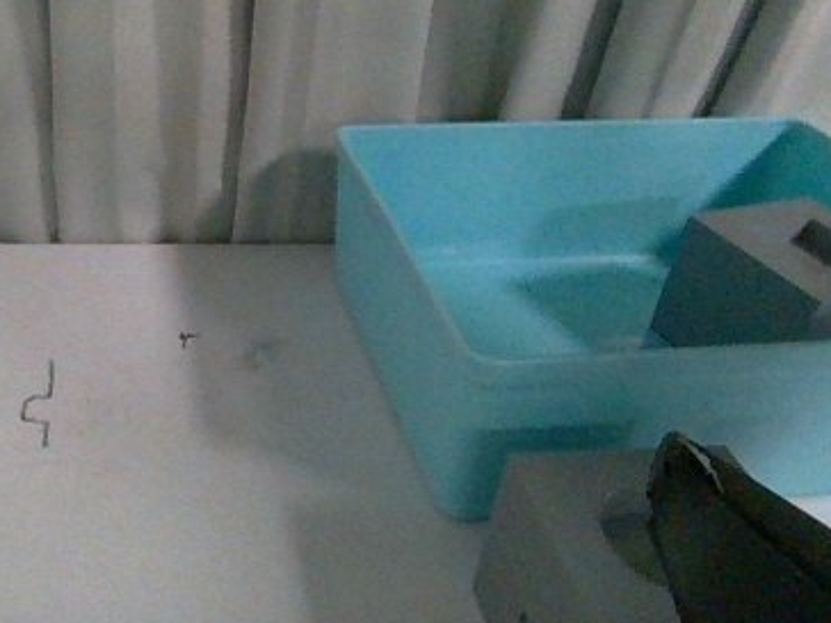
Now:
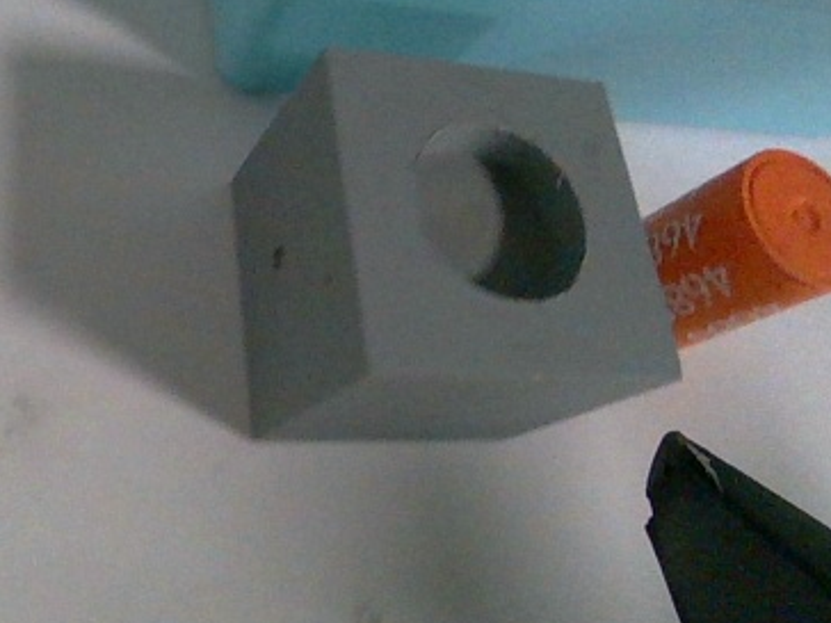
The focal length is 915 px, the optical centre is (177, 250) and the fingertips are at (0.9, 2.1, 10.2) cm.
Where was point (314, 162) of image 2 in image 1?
[528, 537]
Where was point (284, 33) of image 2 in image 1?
[477, 464]
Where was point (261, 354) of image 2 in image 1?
out of view
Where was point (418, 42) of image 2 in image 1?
[578, 446]
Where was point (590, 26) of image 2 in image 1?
[705, 414]
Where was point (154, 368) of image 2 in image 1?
out of view
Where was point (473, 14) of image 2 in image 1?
[614, 422]
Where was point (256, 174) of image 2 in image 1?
[488, 570]
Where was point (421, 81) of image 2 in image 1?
[586, 464]
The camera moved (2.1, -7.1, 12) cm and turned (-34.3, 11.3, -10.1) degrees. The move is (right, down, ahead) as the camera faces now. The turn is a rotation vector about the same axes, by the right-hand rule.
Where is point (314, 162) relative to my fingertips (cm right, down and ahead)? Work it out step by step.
Same point in image 1: (528, 537)
Lens distortion: small
Without the rotation = (528, 537) rotated by (34.3, -11.3, 10.1) degrees = (322, 12)
Disparity in y = 12 − 162 = -150 px
Pixels from centre = 12 − 250 = -238 px
Depth = (focal length × move down − pixels from centre × move ahead) / disparity = (915 × (-7.1) − (-238) × 12) / (-150) = (-6496.5 − (-2856)) / (-150) = -3640.5 / (-150) = 24.3 cm
Right of the camera = (x − centre x) × depth / focal length = (314 − 177) × 24.3 / 915 = 3.6 cm
Down from the camera = (y − centre y) × depth / focal length = (162 − 250) × 24.3 / 915 = -2.3 cm
Offset = (right, down, depth) − fingertips = (3.6, -2.3, 24.3) − (0.9, 2.1, 10.2) = (2.7, -4.4, 14.1) cm
Is that point where the fingertips would close? no
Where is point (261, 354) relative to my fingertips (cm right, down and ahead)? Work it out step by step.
Same point in image 1: out of view, so can't triangulate
Depth by eye ≈ 27.6 cm
Right of the camera = (x − centre x) × depth / focal length = (261 − 177) × 27.6 / 915 = 2.5 cm
Down from the camera = (y − centre y) × depth / focal length = (354 − 250) × 27.6 / 915 = 3.1 cm
Offset = (right, down, depth) − fingertips = (2.5, 3.1, 27.6) − (0.9, 2.1, 10.2) = (1.6, 1.0, 17.4) cm
Is that point where the fingertips would close? no
